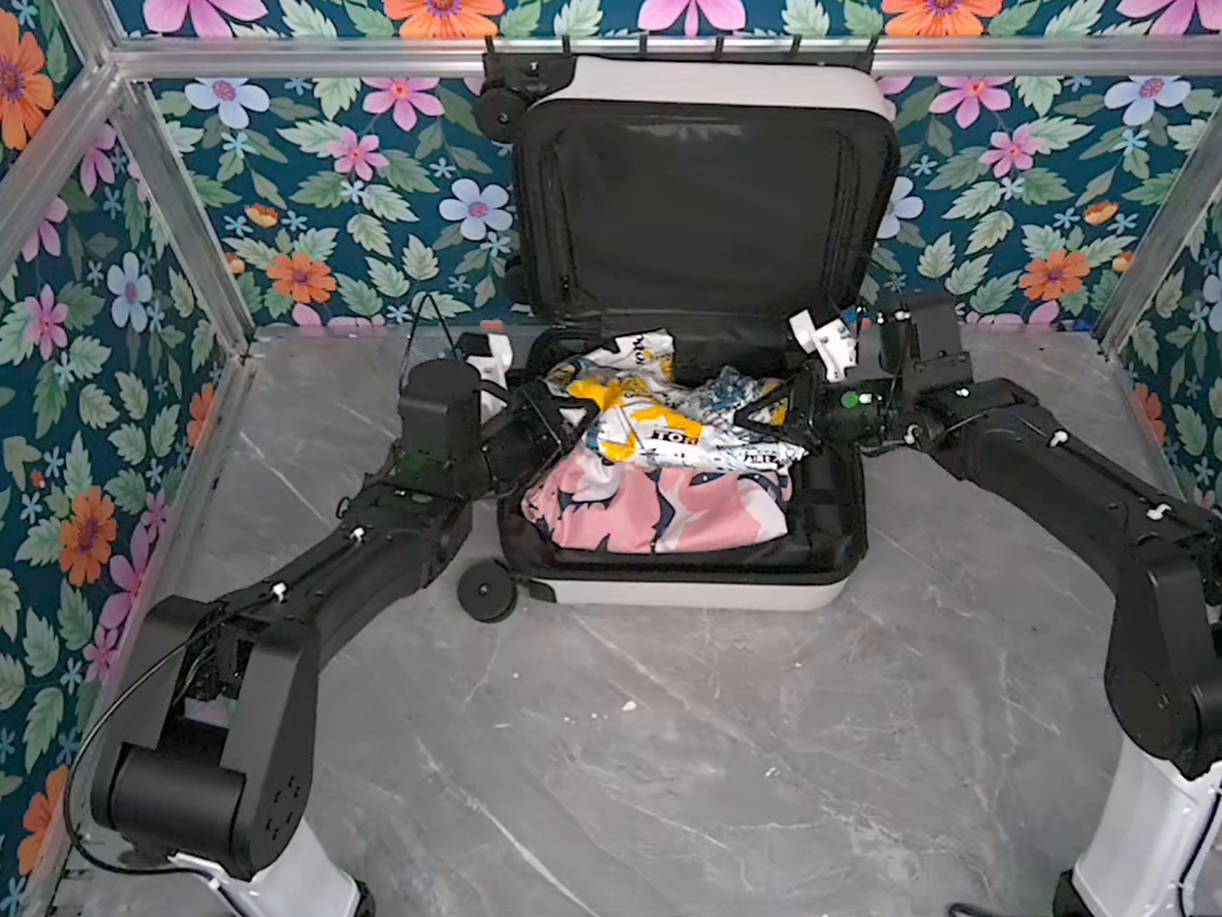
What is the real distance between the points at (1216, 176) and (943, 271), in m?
0.311
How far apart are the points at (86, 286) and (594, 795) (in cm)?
72.6
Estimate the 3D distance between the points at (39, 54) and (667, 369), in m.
0.702
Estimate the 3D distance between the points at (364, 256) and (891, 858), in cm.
89.7
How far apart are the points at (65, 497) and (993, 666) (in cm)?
95.1
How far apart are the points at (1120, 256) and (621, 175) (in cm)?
68.8
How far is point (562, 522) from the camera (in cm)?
97.6
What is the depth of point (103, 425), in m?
0.978
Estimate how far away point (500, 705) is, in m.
0.907
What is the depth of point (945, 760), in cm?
87.1
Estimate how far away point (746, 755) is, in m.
0.875
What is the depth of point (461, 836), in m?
0.832
